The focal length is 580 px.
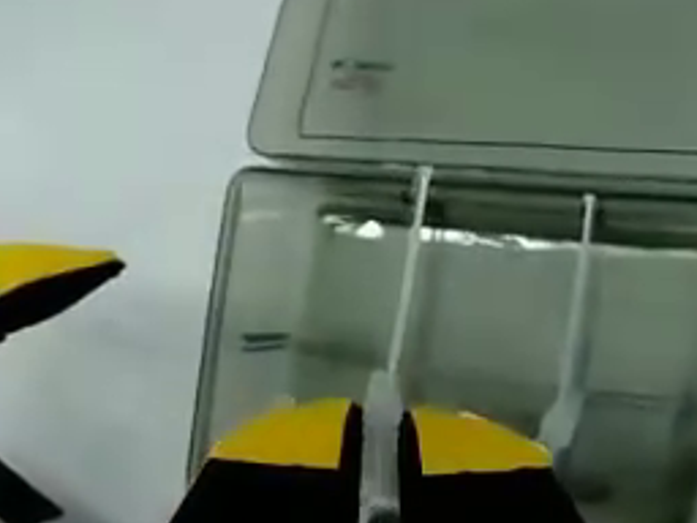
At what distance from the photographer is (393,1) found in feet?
0.593

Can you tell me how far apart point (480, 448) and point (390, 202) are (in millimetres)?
106

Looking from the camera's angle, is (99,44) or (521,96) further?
(99,44)

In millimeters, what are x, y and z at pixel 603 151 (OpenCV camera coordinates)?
(69, -28, 143)

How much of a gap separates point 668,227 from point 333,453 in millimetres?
116

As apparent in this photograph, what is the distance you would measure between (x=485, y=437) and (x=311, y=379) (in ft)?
0.380

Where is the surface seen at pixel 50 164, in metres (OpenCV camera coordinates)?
(-0.176, -0.049, 0.303)

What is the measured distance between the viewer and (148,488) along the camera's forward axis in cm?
24.9

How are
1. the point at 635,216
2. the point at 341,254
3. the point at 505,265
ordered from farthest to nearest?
the point at 341,254 → the point at 505,265 → the point at 635,216

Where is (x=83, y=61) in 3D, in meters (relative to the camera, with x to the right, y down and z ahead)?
(-0.159, -0.111, 0.300)

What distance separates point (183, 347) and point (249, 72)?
4.84 inches

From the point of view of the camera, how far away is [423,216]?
0.191 m

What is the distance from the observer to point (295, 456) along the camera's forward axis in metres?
0.094

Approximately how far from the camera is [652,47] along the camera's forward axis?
142mm

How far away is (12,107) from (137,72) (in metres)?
0.135

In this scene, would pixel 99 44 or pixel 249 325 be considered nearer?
pixel 249 325

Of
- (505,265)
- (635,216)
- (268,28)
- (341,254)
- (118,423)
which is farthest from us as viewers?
(118,423)

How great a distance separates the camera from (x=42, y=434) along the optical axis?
0.291 meters

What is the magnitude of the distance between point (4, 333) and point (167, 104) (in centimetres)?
13.6

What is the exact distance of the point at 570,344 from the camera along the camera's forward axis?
0.171 meters

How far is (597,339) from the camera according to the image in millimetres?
167

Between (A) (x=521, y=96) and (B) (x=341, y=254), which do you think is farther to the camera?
(B) (x=341, y=254)

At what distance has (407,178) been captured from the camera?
0.521 ft
